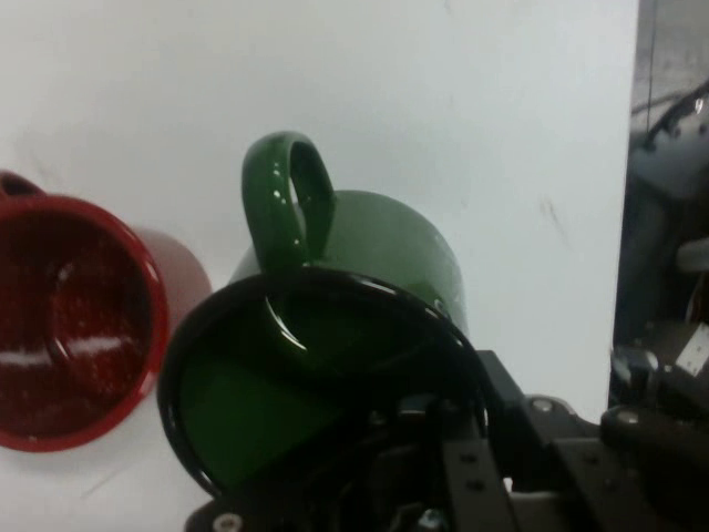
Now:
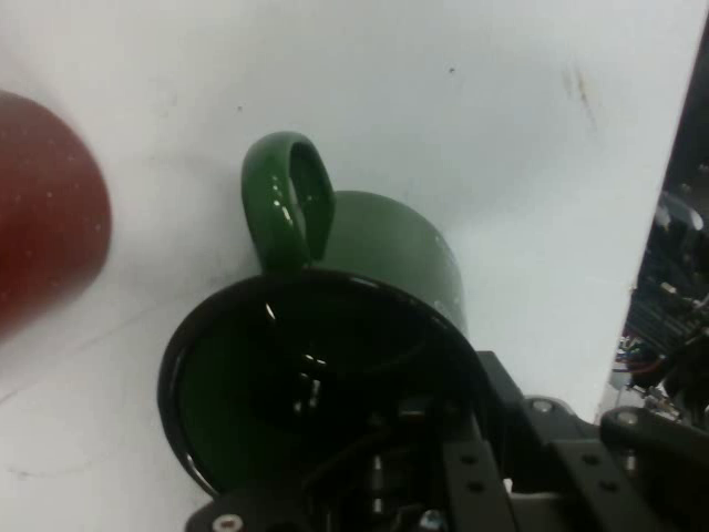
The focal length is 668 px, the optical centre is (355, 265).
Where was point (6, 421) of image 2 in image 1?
[96, 508]
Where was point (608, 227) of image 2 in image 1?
[586, 307]
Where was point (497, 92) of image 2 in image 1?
[497, 215]
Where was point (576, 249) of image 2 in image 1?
[565, 325]
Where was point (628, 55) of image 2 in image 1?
[581, 189]
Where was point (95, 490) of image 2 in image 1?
out of view
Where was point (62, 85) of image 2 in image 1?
[186, 222]
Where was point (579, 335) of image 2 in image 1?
[577, 394]
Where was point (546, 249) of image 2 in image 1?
[543, 326]
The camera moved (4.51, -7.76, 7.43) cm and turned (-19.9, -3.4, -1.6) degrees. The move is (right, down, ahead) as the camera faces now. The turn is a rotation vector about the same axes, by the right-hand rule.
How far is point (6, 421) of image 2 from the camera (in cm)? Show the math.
Match in image 1: (96, 508)
Lens distortion: small
Corrected for the turn = (96, 508) rotated by (19.9, 3.4, 1.6) degrees = (151, 258)
Disparity in y = 258 - 421 = -163 px
Pixels from centre = 258 - 265 = -7 px
Depth = (focal length · move down - pixels from centre · move ahead) / disparity = (668 · (-7.76) - (-7) · 7.43) / (-163) = (-5183.68 - (-52.01)) / (-163) = -5131.67 / (-163) = 31.5 cm
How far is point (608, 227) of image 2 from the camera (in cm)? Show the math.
Match in image 1: (586, 307)
Lens distortion: small
Corrected for the turn = (586, 307) rotated by (19.9, 3.4, 1.6) degrees = (644, 75)
Disparity in y = 75 - 227 = -152 px
Pixels from centre = 75 - 265 = -190 px
Depth = (focal length · move down - pixels from centre · move ahead) / disparity = (668 · (-7.76) - (-190) · 7.43) / (-152) = (-5183.68 - (-1411.7)) / (-152) = -3771.98 / (-152) = 24.8 cm
